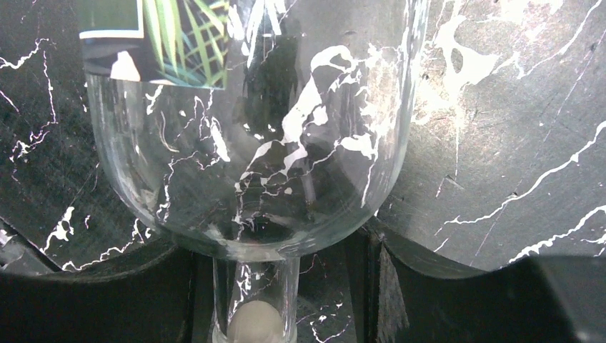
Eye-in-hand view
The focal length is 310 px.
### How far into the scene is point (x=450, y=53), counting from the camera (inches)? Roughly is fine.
5 in

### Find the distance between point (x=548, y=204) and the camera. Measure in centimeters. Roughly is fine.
14 cm

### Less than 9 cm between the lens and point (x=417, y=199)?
no

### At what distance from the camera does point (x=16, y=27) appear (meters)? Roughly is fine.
0.16 m

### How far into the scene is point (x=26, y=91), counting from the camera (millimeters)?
166 mm

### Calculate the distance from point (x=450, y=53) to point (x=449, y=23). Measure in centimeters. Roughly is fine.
1 cm

